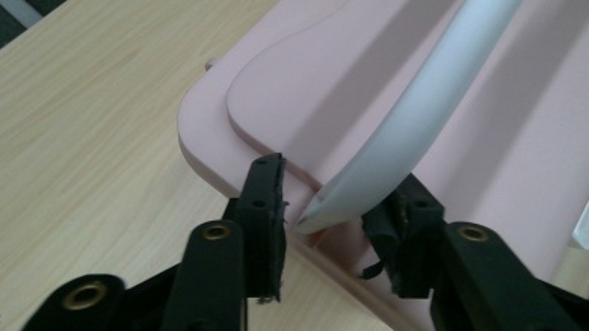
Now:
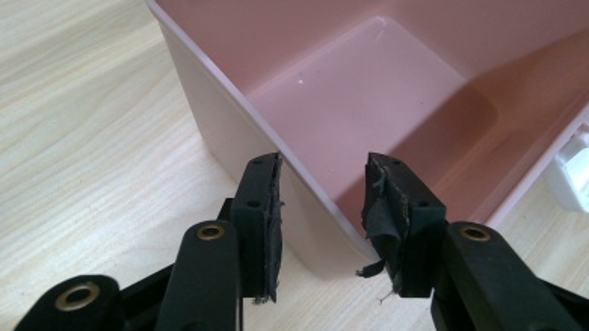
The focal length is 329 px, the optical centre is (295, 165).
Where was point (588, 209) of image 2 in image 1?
[587, 246]
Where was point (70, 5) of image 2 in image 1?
[100, 102]
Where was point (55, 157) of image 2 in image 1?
[125, 247]
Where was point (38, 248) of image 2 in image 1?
hidden
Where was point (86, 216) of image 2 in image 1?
hidden
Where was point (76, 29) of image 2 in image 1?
[111, 124]
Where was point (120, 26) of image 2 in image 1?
[147, 113]
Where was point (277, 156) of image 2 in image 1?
on the gripper
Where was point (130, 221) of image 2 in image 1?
hidden
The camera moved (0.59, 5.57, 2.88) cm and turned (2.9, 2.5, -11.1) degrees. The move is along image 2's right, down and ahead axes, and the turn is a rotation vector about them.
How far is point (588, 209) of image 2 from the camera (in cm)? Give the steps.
Match in image 1: (587, 246)
Lens distortion: small
Without the rotation = (587, 246) rotated by (-2.9, -2.5, 11.1) degrees = (545, 313)
Shift in y = 313 - 209 = 104 px
Pixels from centre = 313 - 165 = 148 px
Depth = (focal length × move down - pixels from centre × move ahead) / shift = (329 × 5.57 - 148 × 2.88) / 104 = (1832.53 - 426.24) / 104 = 1406.29 / 104 = 13.5 cm
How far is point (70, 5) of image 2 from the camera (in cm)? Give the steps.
Match in image 1: (100, 102)
Lens distortion: small
Without the rotation = (100, 102) rotated by (-2.9, -2.5, 11.1) degrees = (97, 79)
Shift in y = 79 - 5 = 74 px
Pixels from centre = 79 - 165 = -86 px
Depth = (focal length × move down - pixels from centre × move ahead) / shift = (329 × 5.57 - (-86) × 2.88) / 74 = (1832.53 - (-247.68)) / 74 = 2080.21 / 74 = 28.1 cm
